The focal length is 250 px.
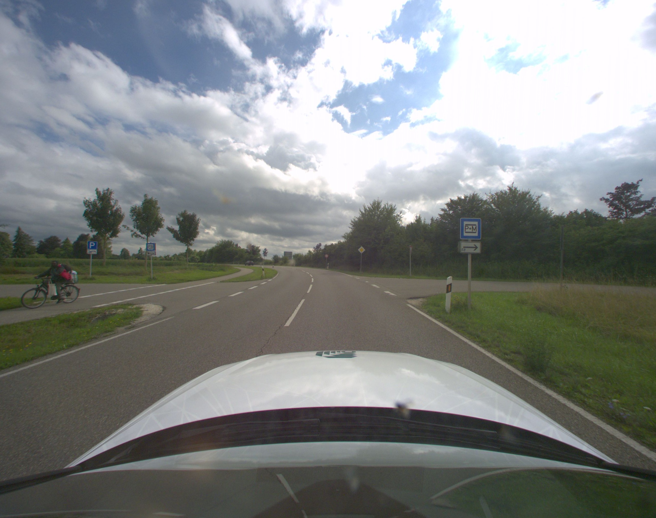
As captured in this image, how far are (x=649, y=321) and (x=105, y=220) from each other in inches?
1309

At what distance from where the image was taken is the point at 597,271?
17.3 metres

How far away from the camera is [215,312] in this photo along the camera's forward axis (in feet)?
24.5

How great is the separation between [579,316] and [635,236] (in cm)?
1798

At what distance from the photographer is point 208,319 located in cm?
659

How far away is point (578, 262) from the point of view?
1784 cm

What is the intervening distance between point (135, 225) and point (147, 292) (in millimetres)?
12219

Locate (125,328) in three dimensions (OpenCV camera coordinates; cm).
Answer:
(-505, 171, 598)

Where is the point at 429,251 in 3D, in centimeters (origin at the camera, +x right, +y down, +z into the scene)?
(997, -62, 2538)

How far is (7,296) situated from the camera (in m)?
11.1

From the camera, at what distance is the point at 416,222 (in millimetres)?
30879

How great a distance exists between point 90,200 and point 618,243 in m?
41.2

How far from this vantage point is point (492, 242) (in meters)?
22.4

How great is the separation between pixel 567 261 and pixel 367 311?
21.6 metres

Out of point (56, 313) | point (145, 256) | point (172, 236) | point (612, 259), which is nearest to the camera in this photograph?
point (56, 313)

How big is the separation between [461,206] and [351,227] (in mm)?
13391

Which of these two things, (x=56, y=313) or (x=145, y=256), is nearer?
(x=56, y=313)

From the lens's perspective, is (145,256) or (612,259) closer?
(612,259)

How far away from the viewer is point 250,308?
8011mm

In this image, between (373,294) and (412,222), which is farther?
(412,222)

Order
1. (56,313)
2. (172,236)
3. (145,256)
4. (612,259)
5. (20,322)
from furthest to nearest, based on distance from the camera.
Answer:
(172,236), (145,256), (612,259), (56,313), (20,322)

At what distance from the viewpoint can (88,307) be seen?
8.96 m

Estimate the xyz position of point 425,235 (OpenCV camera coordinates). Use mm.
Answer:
(10599, -2453, 27879)
